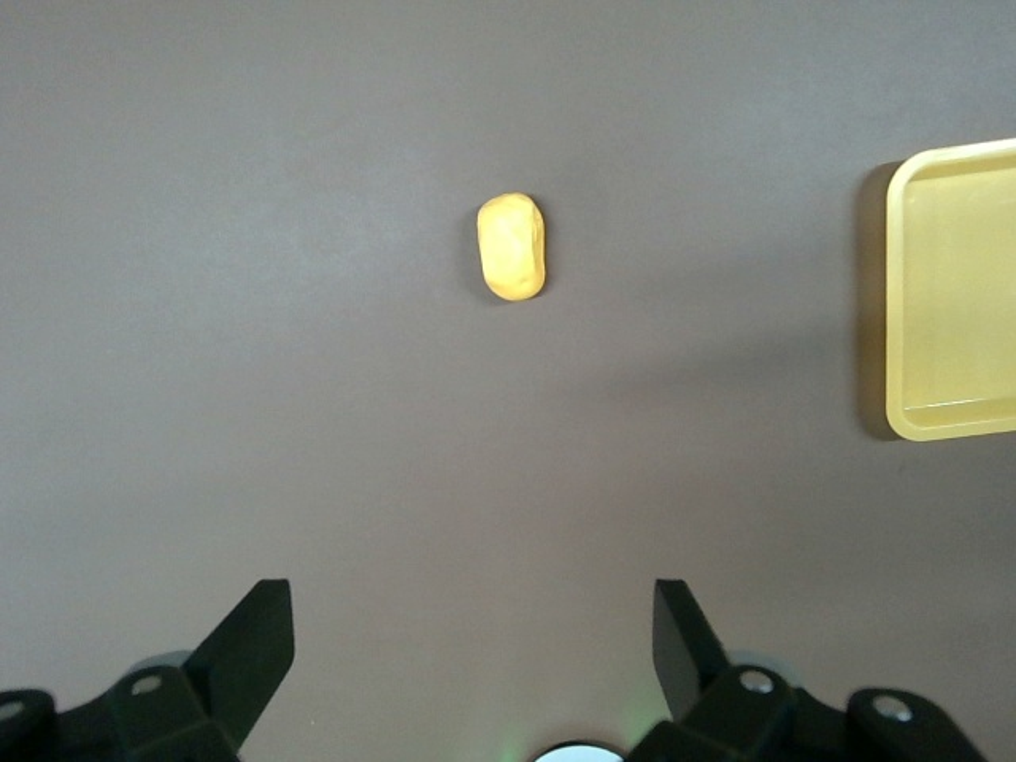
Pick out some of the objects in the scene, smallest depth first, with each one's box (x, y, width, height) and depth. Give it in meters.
- yellow block: [478, 192, 68, 110], 0.517 m
- yellow plastic tray: [886, 140, 130, 301], 0.552 m

